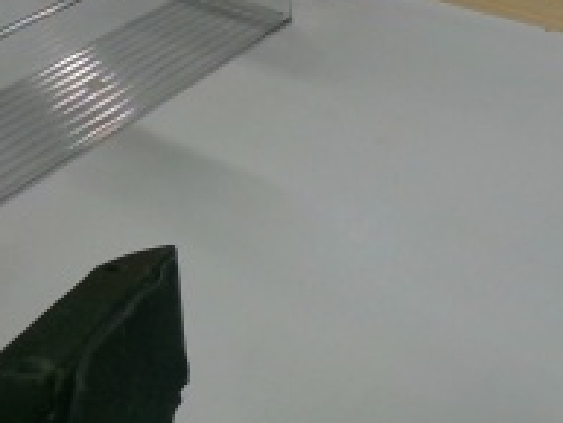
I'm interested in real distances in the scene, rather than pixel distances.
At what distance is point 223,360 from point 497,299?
10.6cm

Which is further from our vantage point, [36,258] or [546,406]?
[36,258]

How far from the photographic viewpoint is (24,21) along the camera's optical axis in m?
0.29

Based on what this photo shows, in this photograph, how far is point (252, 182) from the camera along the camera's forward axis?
0.31m

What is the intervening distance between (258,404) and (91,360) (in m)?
0.16

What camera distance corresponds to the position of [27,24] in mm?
296

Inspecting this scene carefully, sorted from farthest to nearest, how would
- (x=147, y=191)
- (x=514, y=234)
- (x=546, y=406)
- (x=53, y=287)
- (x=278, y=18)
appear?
(x=278, y=18) → (x=147, y=191) → (x=53, y=287) → (x=514, y=234) → (x=546, y=406)

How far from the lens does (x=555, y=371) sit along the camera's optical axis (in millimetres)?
208

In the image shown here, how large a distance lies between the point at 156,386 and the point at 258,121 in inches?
10.48

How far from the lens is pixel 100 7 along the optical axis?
0.33 meters

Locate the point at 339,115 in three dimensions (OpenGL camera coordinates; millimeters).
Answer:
(32, 51, -337)

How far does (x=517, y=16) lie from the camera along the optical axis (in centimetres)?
42.6

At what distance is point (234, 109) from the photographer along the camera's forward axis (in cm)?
35.5

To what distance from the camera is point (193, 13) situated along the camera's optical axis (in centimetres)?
37.5

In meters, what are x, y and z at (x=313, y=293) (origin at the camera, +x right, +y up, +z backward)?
(0.013, -0.033, -0.252)

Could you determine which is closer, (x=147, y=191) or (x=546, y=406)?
(x=546, y=406)

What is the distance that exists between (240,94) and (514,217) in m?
0.17

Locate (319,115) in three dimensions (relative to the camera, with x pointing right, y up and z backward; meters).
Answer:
(0.021, 0.051, -0.340)

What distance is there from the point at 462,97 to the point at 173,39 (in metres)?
0.17

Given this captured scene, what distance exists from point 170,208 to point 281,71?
0.12 meters

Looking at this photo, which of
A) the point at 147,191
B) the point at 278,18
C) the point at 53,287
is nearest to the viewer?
the point at 53,287

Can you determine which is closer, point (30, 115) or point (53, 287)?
point (53, 287)

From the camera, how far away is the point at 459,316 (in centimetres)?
23.2
